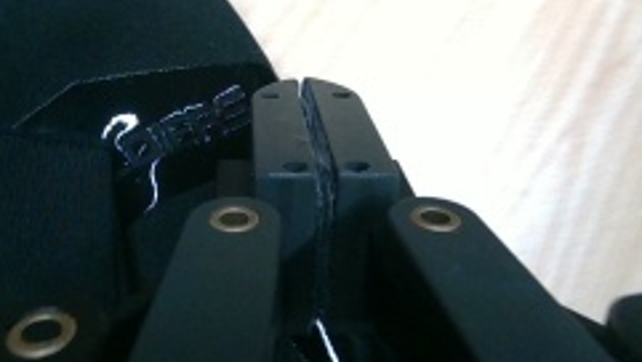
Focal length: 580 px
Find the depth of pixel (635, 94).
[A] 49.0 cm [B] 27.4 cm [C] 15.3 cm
C
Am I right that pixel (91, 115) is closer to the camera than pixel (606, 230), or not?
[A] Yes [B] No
A
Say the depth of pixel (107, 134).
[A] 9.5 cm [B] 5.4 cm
A
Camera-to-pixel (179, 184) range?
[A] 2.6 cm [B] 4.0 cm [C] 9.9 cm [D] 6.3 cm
C
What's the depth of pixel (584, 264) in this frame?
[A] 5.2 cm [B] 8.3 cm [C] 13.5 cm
C
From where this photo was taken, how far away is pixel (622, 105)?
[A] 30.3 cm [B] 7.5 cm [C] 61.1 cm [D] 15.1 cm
D
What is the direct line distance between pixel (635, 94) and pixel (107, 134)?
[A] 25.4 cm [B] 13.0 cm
B
